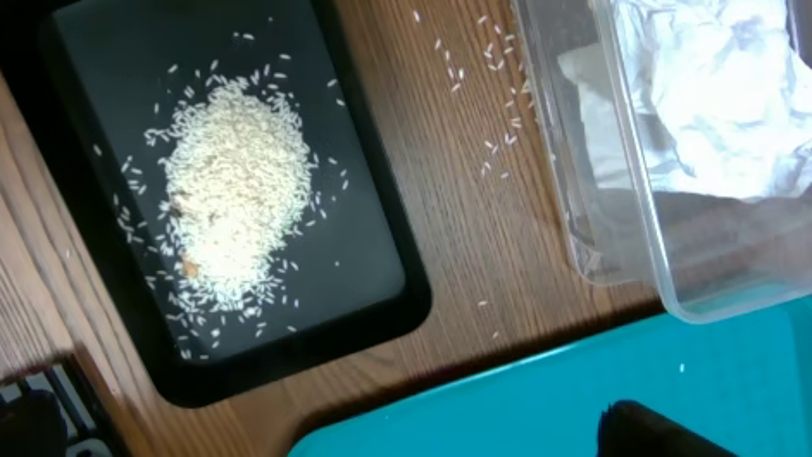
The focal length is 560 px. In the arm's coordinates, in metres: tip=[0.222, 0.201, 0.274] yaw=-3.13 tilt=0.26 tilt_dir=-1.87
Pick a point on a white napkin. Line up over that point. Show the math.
White napkin: at (730, 95)
Going straight down, the gripper lands at: (300, 185)
Error right in the image ~ 0.252 m
Error up in the image ~ 0.060 m
Image right, in the arm's axes = (cos(yaw), sin(yaw)) = (cos(-3.13), sin(-3.13)) = (-1.000, -0.012)
Image up, in the arm's axes = (-sin(yaw), cos(yaw)) = (0.012, -1.000)
Move = error right * image right + error up * image up = 0.252 * (-1.000, -0.012) + 0.060 * (0.012, -1.000) = (-0.251, -0.063) m
Target = tip + move = (0.222, 0.201) + (-0.251, -0.063) = (-0.029, 0.138) m
Distance to move = sqrt((-0.251)**2 + (-0.063)**2) = 0.259 m
Lined up already (within 0.02 m)? 0.259 >= 0.02, so no
